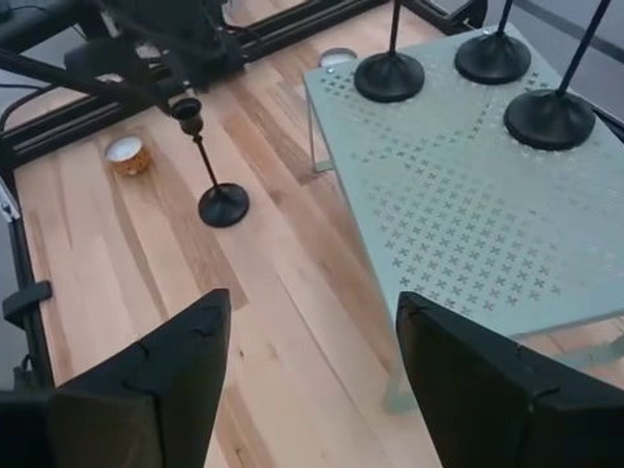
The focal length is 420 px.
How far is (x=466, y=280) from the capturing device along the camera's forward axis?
312 mm

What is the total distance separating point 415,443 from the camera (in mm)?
392

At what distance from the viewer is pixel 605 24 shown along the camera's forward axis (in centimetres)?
214.5

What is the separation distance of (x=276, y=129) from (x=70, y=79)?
1.027 feet

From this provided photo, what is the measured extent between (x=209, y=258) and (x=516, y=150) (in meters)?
0.348

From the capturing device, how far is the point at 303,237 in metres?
0.522

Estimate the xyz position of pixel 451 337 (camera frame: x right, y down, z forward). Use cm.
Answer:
(2.6, 1.9, 8.0)

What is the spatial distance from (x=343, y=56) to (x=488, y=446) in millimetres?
659

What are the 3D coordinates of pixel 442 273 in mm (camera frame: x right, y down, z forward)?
(94, 29, 316)

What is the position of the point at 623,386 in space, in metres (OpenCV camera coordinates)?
(0.285, 0.141, 0.410)

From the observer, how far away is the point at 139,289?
1.636ft

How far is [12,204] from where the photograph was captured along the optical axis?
0.574 metres

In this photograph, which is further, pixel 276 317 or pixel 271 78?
pixel 271 78

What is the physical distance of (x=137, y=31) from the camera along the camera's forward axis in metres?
0.435

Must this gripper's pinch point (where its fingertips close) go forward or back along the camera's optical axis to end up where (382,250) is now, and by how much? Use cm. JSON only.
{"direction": "forward", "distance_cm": 21.9}

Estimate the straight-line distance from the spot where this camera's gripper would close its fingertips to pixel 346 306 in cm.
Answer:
36.7

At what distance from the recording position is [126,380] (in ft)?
0.192

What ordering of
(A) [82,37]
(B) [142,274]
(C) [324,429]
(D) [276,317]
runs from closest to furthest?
1. (C) [324,429]
2. (D) [276,317]
3. (B) [142,274]
4. (A) [82,37]

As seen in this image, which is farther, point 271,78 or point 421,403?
point 271,78

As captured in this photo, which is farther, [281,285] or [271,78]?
[271,78]

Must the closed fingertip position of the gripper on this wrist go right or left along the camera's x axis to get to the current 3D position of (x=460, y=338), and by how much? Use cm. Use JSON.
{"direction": "right", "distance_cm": 2.6}

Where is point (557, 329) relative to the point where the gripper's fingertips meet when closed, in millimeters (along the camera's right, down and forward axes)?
(162, 45, 185)

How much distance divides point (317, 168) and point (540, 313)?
1.145 ft

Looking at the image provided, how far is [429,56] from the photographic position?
1.475ft

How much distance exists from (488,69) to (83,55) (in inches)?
17.99

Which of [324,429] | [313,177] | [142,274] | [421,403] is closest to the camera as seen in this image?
[421,403]

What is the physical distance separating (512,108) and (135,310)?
1.465 feet
